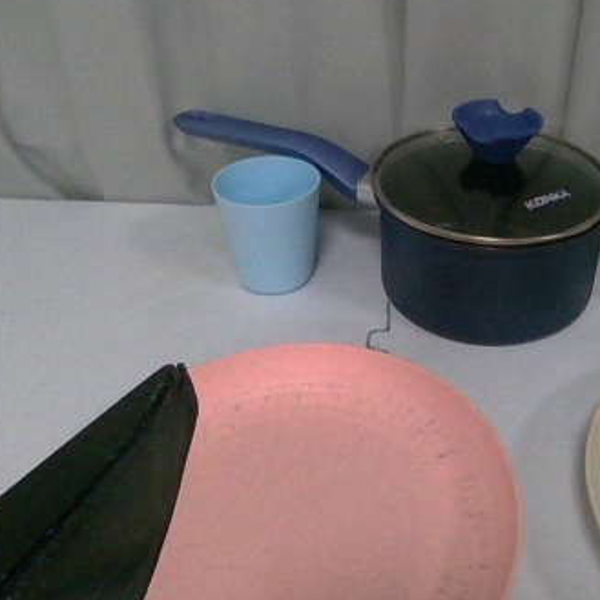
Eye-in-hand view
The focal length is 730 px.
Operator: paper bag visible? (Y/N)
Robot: N
Operator: left/right distance from the fingertips to the pink plate at (336,498)
Report lengths in mm. No need to be exact. Reply in plain English.
Robot: Roughly 48 millimetres left for the pink plate at (336,498).
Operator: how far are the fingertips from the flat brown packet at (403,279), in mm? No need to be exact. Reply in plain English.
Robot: I can't tell, because I don't see any flat brown packet.
